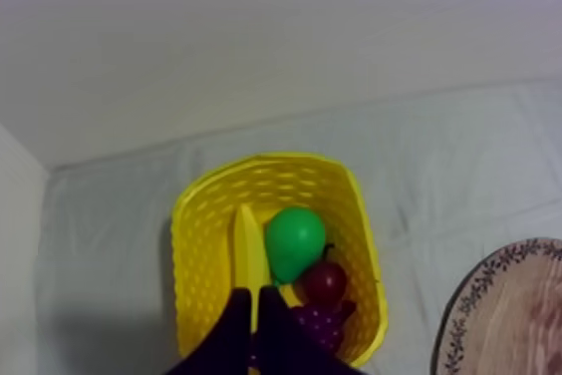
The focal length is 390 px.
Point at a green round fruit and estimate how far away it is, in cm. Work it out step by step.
Location: (295, 235)
Edges: (295, 207), (295, 279)
Apparent size = 279 - 207 = 72 px
Physical size ~ 8.1 cm
Distance = focal length * physical size / apparent size = 390 * 8.1 / 72 = 43.9 cm
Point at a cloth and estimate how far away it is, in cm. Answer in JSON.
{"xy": [459, 157], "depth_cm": 47.7}
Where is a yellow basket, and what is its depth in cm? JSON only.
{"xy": [271, 182], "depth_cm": 43.1}
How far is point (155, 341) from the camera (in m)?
0.446
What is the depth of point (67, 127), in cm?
51.3
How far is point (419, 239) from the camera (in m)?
0.441
